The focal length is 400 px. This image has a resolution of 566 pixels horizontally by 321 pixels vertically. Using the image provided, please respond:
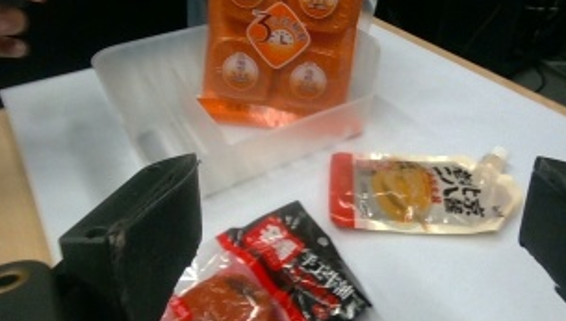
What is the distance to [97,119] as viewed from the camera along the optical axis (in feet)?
1.49

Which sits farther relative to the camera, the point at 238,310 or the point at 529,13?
the point at 529,13

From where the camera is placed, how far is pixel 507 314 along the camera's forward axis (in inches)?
10.12

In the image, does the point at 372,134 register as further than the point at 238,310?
Yes

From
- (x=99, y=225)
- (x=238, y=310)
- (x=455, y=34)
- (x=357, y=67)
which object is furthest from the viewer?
(x=455, y=34)

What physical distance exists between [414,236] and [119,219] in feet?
0.92

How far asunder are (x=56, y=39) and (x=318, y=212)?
42.19 inches

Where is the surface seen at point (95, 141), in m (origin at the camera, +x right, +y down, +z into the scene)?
(-0.187, -0.019, 0.425)

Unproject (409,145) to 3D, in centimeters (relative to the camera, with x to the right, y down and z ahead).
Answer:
(12.8, -1.5, 39.8)

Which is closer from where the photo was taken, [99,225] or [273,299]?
[99,225]

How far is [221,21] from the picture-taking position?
397 millimetres

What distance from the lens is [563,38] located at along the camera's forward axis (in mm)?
1710

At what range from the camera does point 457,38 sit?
1474mm

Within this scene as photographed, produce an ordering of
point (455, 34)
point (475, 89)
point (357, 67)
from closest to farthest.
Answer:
point (357, 67) → point (475, 89) → point (455, 34)

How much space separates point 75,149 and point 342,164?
0.26m

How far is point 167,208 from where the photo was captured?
0.263ft

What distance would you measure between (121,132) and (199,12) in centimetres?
14.9

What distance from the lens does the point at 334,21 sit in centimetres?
37.9

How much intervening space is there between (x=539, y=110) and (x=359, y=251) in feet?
0.97

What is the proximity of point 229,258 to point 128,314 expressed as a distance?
23.0 cm

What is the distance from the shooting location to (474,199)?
0.32 m

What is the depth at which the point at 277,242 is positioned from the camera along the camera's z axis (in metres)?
0.30

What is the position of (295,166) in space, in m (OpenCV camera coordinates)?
(0.013, 0.005, 0.382)
